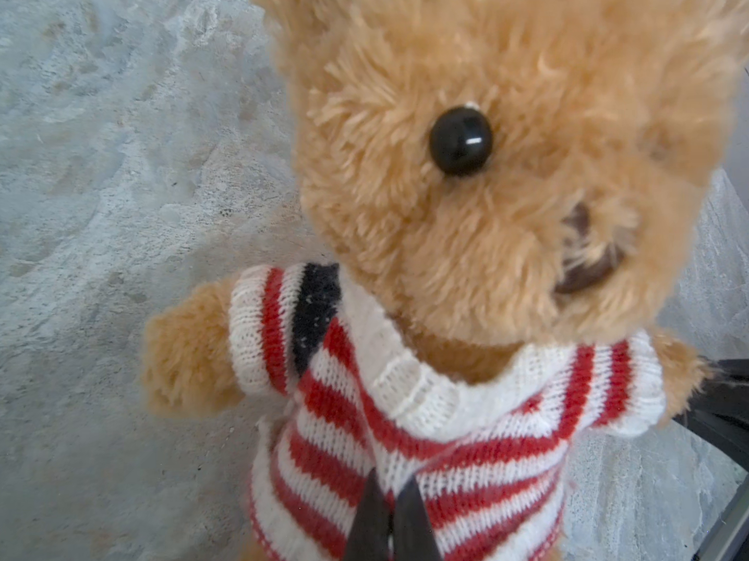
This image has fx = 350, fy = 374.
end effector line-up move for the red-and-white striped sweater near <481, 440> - Right 2.5 cm, then up 1.1 cm
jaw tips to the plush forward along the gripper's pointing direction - 1.7 cm
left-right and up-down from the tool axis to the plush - Right 2.5 cm, then up 8.9 cm
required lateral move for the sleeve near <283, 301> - Left
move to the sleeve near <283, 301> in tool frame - Left 3.2 cm, then up 3.3 cm, then forward 3.6 cm
